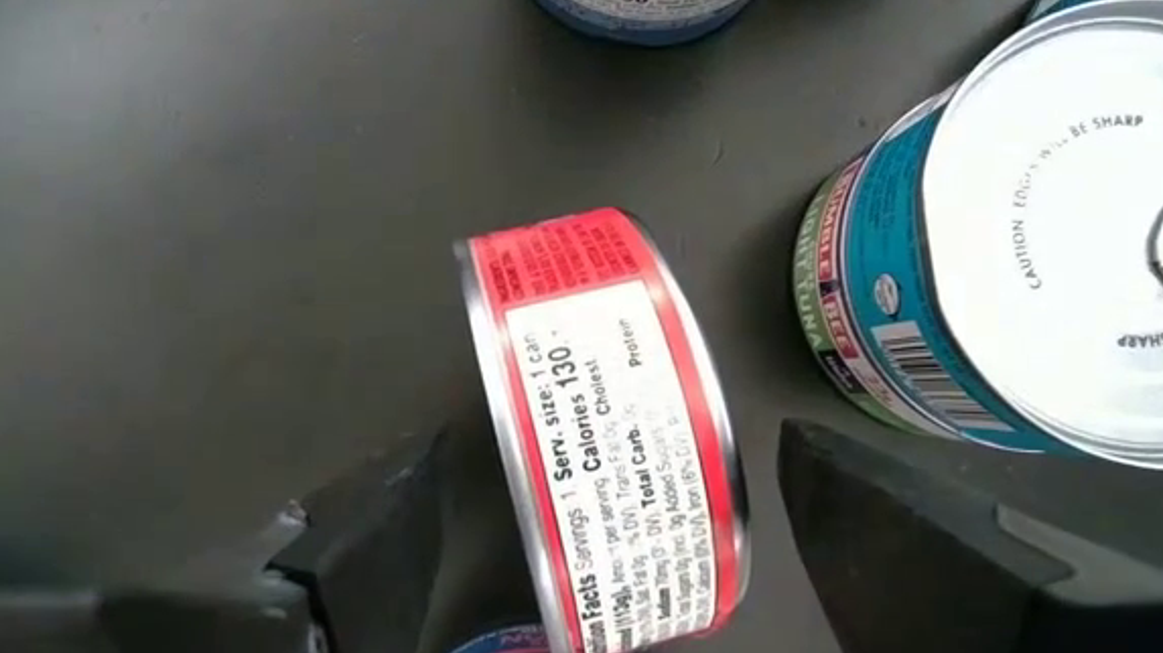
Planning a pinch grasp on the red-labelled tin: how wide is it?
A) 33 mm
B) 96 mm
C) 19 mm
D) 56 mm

A

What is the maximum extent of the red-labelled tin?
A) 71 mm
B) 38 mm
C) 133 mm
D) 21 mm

A

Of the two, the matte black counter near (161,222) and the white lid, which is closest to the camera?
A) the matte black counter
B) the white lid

B

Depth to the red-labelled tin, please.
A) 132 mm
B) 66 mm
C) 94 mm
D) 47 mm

C

